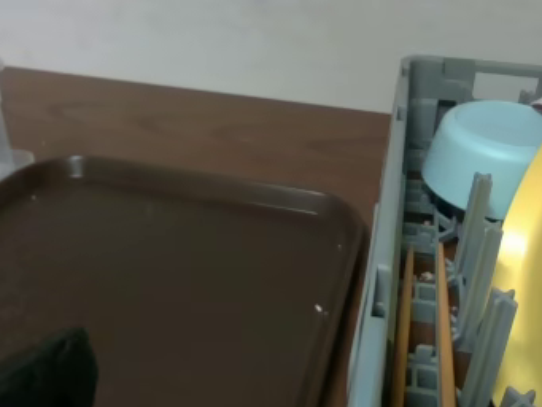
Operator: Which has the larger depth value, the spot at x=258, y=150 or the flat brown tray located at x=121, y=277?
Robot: spot at x=258, y=150
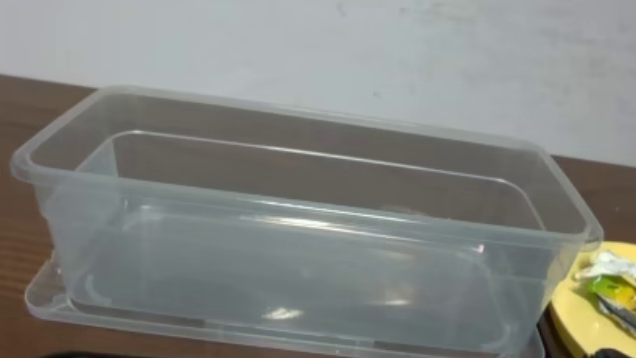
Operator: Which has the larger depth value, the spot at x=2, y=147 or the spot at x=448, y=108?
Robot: spot at x=448, y=108
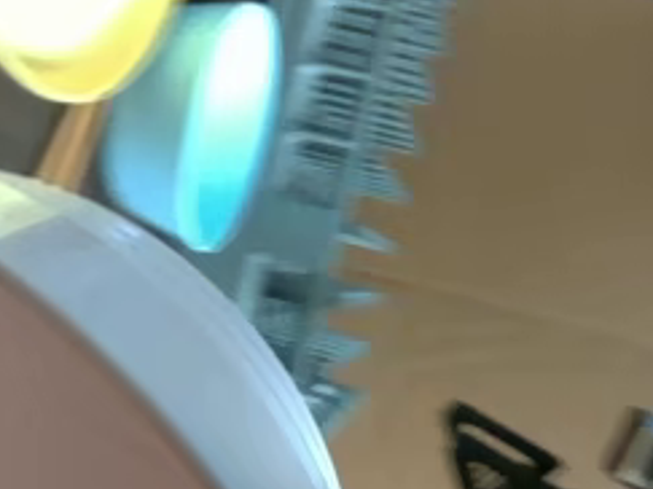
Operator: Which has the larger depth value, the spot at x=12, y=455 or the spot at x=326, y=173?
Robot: spot at x=326, y=173
